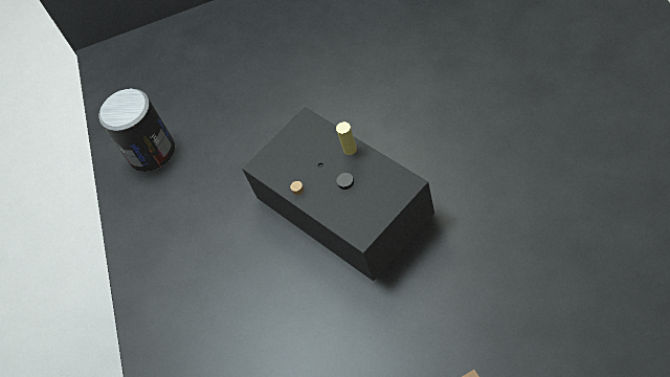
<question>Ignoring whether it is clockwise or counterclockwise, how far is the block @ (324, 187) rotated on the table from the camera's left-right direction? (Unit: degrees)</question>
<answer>42</answer>
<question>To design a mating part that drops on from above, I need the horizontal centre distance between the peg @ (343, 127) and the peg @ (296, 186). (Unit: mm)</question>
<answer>88</answer>
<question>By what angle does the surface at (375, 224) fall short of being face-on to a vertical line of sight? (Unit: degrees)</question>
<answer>0</answer>
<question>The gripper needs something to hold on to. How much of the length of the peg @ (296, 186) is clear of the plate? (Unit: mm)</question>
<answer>10</answer>
